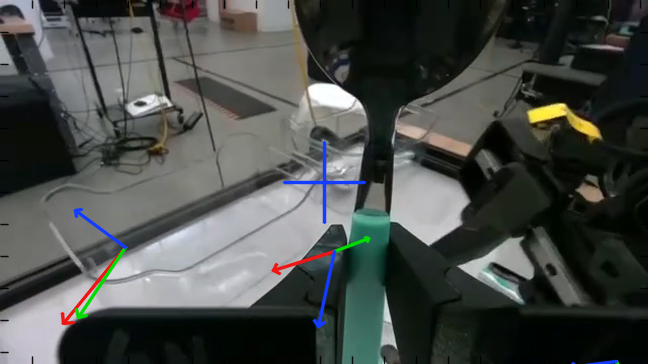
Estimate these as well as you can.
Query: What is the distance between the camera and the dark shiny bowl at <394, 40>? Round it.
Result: 8 cm
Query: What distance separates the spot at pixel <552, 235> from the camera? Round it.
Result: 17 cm
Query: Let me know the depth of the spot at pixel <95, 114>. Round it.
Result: 257 cm
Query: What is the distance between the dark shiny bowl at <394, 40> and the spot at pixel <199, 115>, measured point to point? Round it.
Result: 302 cm
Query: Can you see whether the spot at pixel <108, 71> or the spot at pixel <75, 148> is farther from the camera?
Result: the spot at pixel <108, 71>
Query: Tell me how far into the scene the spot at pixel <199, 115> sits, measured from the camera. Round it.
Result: 283 cm
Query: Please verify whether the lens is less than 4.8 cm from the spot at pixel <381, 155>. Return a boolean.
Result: false
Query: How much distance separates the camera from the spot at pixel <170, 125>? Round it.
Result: 269 cm
